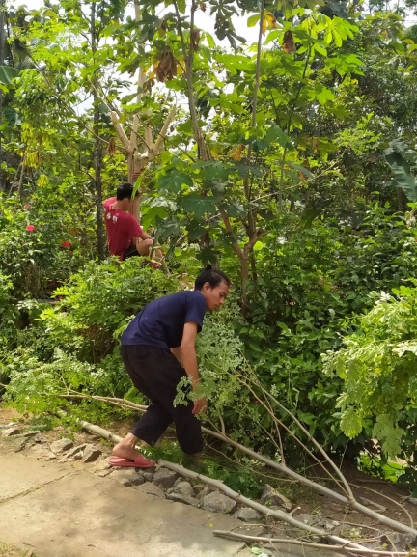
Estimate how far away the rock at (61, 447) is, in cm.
391.8
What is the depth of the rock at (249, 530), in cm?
278.9
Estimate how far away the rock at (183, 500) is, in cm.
316.2
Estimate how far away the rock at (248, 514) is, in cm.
294.3
